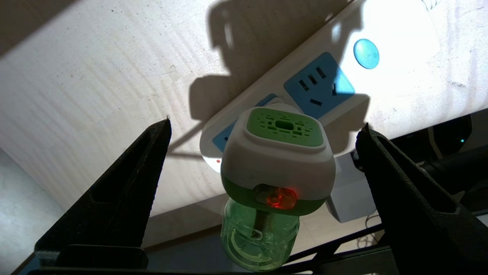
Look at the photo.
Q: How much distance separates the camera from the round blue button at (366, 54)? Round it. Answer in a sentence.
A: From the viewpoint of this photo, the round blue button at (366, 54) is 15 cm away.
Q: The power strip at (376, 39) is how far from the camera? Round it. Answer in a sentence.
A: The z-distance from the camera to the power strip at (376, 39) is 14 cm.
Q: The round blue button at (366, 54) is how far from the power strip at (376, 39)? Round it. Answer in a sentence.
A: The real-world distance between the power strip at (376, 39) and the round blue button at (366, 54) is approximately 1 cm.
